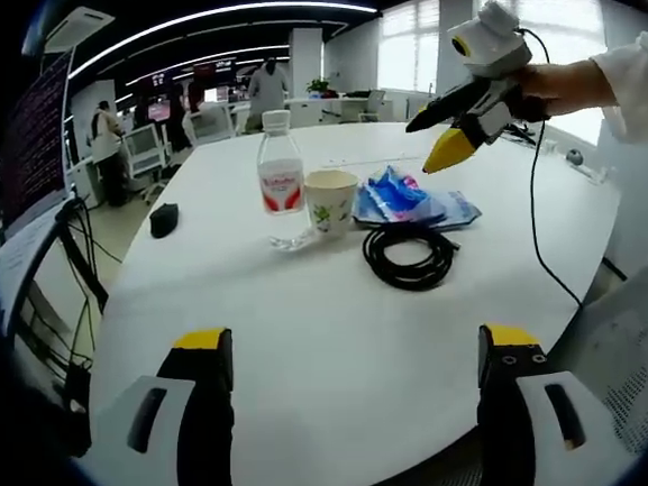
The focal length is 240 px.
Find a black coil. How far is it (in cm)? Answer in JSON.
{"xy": [426, 274], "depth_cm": 26.9}
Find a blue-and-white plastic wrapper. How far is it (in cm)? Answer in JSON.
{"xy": [390, 198], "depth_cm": 39.3}
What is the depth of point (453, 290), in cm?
25.6
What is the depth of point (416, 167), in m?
0.596
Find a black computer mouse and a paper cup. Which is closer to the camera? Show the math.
Black computer mouse: at (163, 220), depth ≈ 32.1 cm
Paper cup: at (330, 190), depth ≈ 28.4 cm
Compare the depths: 28.4 < 32.1
Closer: paper cup
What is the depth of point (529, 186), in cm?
55.3
